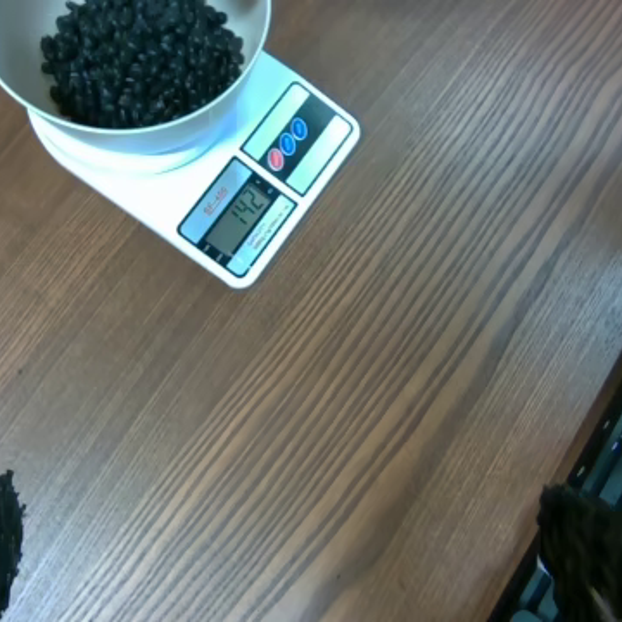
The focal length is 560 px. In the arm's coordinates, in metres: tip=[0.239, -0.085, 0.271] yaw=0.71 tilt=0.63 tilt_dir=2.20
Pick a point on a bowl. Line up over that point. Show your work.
Bowl: pixel (12, 61)
Going straight down, the gripper lands at: (265, 433)
Gap right in the image ≈ -0.152 m
Gap up in the image ≈ 0.215 m
Image right, in the arm's axes = (cos(yaw), sin(yaw)) = (cos(0.71), sin(0.71)) = (0.758, 0.652)
Image up, in the arm's axes = (-sin(yaw), cos(yaw)) = (-0.652, 0.758)
Move = gap right × image right + gap up × image up = -0.152 × (0.758, 0.652) + 0.215 × (-0.652, 0.758) = (-0.255, 0.064) m
Target = tip + move = (0.239, -0.085) + (-0.255, 0.064) = (-0.016, -0.021) m
Length of the move = √((-0.255)² + 0.064²) = 0.263 m
Lined up before the move (within 0.02 m)? 0.263 ≥ 0.02, so no
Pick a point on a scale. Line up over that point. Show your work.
Scale: pixel (225, 192)
Going straight down, the gripper lands at: (265, 433)
Gap right in the image ≈ -0.031 m
Gap up in the image ≈ 0.161 m
Image right, in the arm's axes = (cos(yaw), sin(yaw)) = (cos(0.71), sin(0.71)) = (0.758, 0.652)
Image up, in the arm's axes = (-sin(yaw), cos(yaw)) = (-0.652, 0.758)
Move = gap right × image right + gap up × image up = -0.031 × (0.758, 0.652) + 0.161 × (-0.652, 0.758) = (-0.128, 0.102) m
Target = tip + move = (0.239, -0.085) + (-0.128, 0.102) = (0.111, 0.017) m
Length of the move = √((-0.128)² + 0.102²) = 0.164 m
Lined up before the move (within 0.02 m)? 0.164 ≥ 0.02, so no
